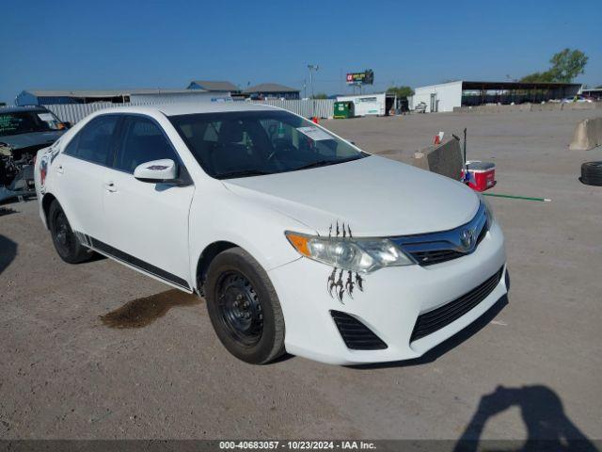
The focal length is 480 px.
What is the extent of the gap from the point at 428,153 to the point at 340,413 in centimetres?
537

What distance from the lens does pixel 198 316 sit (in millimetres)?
3834

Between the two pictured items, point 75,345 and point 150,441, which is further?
point 75,345

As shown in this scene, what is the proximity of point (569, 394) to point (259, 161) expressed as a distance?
252cm

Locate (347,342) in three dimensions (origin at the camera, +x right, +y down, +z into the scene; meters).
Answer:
(0.25, 0.63, 2.59)

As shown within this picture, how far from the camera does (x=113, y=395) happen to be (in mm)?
2852

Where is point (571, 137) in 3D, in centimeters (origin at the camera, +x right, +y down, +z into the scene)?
(1021, -332, 1809)

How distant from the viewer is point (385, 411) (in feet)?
8.64

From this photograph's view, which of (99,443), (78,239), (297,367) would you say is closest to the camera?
(99,443)

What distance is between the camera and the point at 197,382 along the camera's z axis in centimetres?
295

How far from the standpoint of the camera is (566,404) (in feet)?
8.64

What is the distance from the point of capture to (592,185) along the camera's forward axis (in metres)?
8.45

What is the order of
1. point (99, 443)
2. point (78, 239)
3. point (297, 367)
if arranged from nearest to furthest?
point (99, 443) → point (297, 367) → point (78, 239)

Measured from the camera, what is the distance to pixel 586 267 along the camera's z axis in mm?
4590

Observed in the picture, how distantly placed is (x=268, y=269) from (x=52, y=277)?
312cm

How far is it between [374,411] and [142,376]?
4.81 feet

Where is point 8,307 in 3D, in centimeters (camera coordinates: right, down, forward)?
(-253, 70, 415)

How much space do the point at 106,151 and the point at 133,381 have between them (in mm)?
2198

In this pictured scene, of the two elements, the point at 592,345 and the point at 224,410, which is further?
the point at 592,345

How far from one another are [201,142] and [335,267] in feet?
5.36

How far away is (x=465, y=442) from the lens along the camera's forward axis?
239 centimetres

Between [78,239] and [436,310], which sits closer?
[436,310]

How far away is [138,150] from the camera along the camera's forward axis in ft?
12.9
